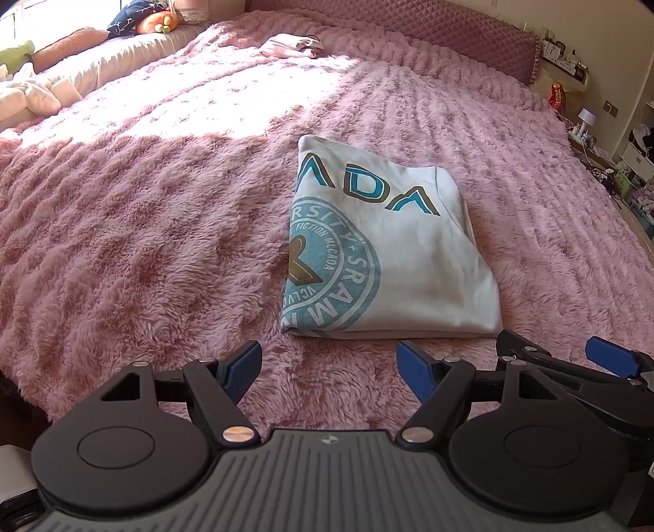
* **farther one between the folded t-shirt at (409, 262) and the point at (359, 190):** the point at (359, 190)
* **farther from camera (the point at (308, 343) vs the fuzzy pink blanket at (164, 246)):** the fuzzy pink blanket at (164, 246)
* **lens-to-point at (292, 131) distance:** 52.7cm
